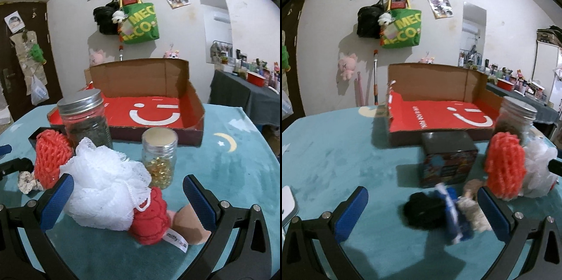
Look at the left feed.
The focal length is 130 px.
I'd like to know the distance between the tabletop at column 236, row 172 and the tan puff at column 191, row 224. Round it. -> 13 centimeters
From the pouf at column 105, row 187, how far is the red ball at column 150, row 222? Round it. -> 6 centimeters
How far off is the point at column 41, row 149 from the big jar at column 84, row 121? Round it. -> 7 centimeters
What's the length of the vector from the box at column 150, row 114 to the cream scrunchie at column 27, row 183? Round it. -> 32 centimeters
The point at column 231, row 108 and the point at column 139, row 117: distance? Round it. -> 33 centimeters
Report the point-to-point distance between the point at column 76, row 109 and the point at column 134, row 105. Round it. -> 29 centimeters
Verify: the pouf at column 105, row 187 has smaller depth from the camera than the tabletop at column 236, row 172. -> yes
